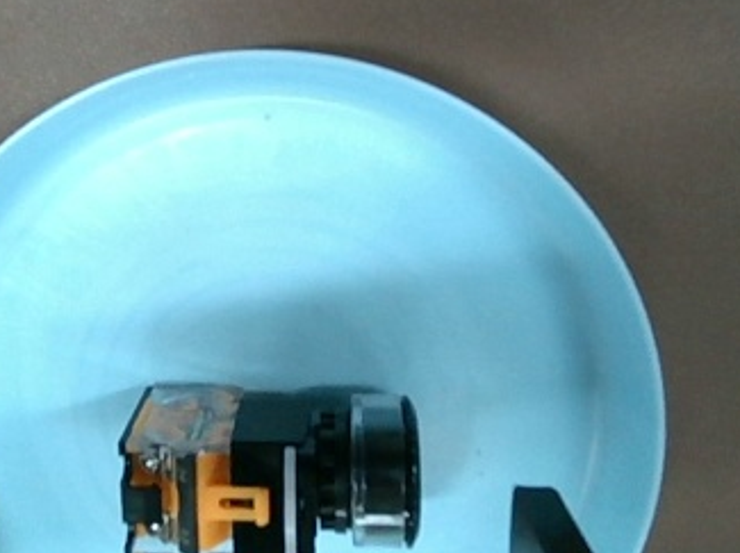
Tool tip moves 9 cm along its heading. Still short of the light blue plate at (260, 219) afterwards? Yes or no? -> no
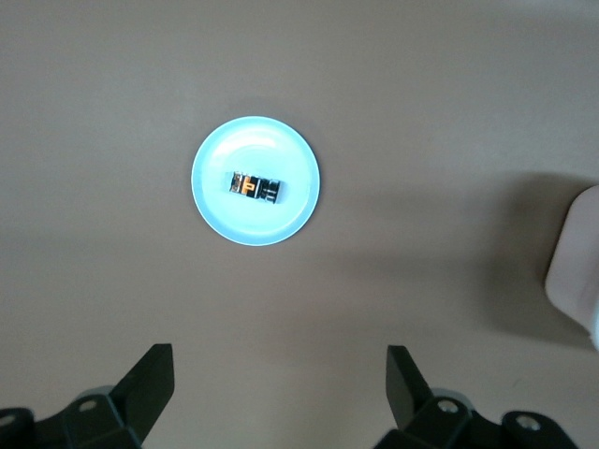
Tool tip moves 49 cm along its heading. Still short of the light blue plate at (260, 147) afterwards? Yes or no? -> no
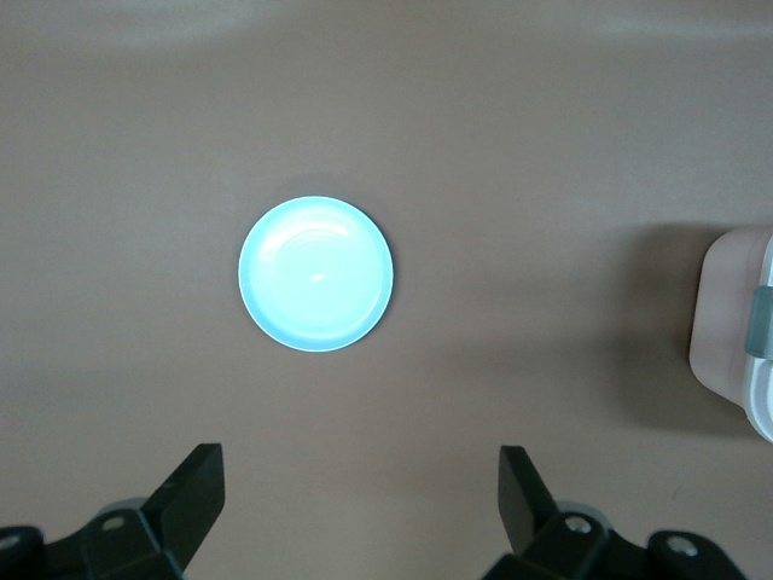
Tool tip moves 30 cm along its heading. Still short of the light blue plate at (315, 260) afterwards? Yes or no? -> yes
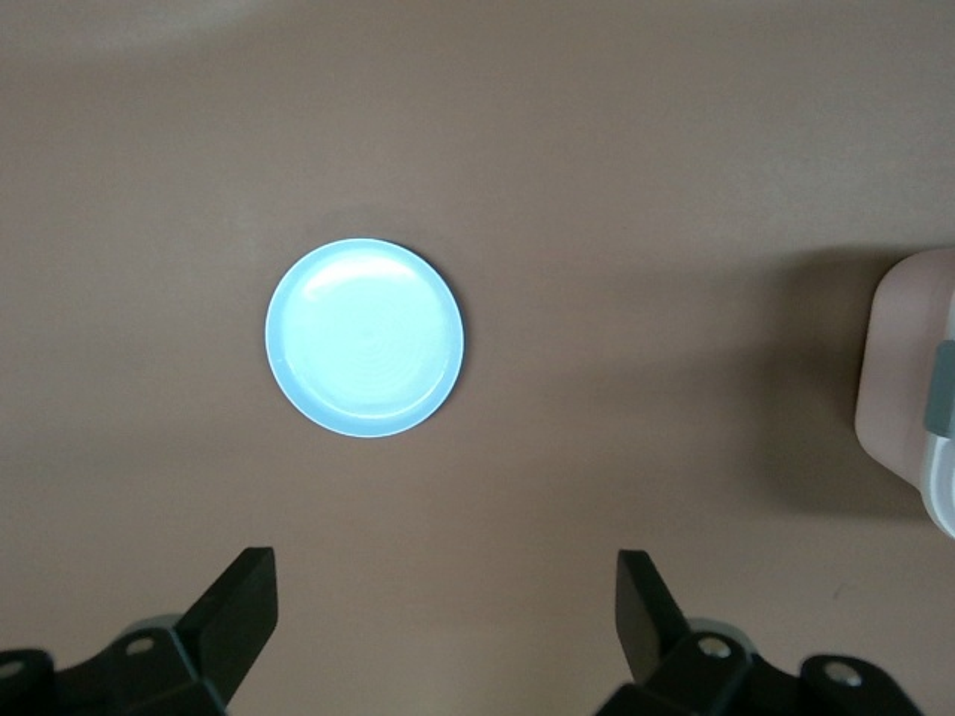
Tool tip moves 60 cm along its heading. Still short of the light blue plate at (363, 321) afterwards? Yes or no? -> no
